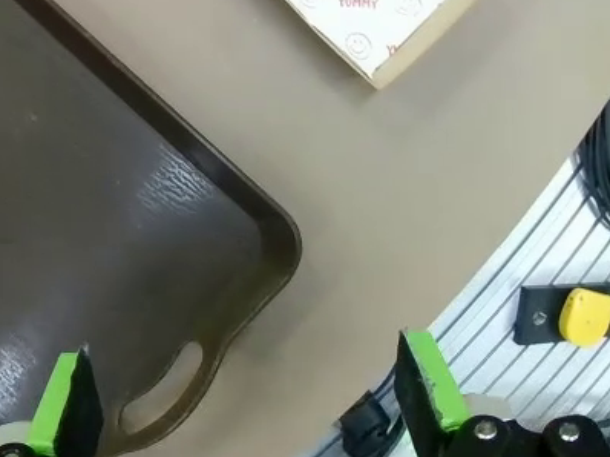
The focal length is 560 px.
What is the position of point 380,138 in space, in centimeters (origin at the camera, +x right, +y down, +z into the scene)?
(4.9, -5.7, 35.1)

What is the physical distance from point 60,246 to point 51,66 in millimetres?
116

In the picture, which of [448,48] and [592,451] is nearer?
[592,451]

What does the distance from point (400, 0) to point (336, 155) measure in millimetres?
111

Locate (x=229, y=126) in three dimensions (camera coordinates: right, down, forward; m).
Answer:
(-0.047, -0.063, 0.338)

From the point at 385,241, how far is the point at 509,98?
0.130 metres

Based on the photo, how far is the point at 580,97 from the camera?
36.6cm

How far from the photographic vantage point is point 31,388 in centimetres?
34.9

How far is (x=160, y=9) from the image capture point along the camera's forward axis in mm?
320

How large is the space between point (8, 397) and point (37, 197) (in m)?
0.152

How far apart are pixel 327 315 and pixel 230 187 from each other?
4.19 inches

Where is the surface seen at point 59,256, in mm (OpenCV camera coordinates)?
(-158, 20, 335)

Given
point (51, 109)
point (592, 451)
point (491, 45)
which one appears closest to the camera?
point (592, 451)

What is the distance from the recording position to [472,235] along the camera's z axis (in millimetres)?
370

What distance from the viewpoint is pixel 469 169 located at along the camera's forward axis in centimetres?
36.2

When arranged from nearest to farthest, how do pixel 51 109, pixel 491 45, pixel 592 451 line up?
pixel 592 451 → pixel 51 109 → pixel 491 45

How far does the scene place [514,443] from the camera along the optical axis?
9.9 centimetres

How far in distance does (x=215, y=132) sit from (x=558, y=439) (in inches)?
11.13

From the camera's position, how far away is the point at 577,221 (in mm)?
536

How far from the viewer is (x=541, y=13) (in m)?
0.351

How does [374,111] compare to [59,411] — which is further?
[374,111]

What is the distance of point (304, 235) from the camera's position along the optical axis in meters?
0.355
